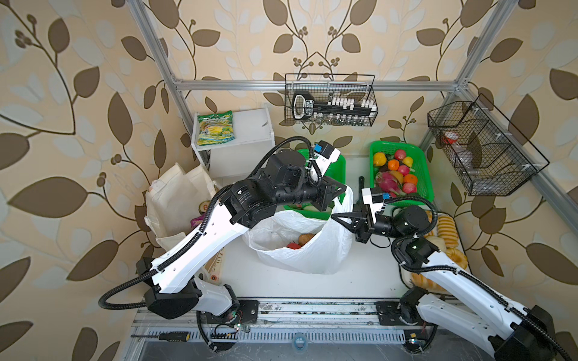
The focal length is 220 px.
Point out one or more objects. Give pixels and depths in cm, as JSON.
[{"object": "yellow lemon", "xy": [380, 158], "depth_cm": 109.6}, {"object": "orange fruit", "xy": [393, 164], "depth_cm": 110.6}]
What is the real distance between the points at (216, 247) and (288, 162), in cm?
20.6
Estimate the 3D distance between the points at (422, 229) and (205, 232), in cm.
46.4
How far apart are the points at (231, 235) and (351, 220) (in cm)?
33.4
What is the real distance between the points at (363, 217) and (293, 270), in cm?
37.0
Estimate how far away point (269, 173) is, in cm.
41.6
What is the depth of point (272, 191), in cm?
41.9
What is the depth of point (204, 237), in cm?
39.5
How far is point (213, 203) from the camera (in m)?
0.41
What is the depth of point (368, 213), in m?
0.59
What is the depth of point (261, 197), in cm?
42.1
